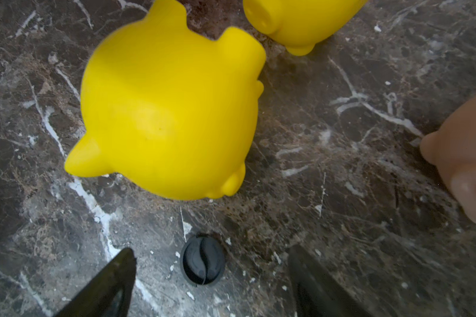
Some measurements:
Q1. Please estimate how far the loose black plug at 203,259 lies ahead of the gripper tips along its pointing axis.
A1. 0.044 m ahead.

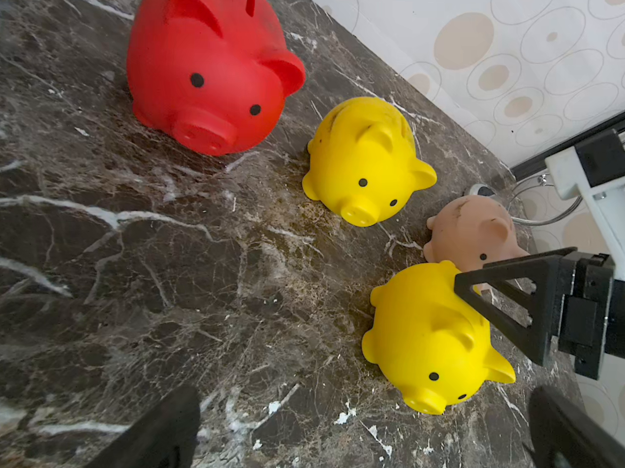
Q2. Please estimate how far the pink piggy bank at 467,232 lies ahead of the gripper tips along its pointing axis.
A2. 0.275 m ahead.

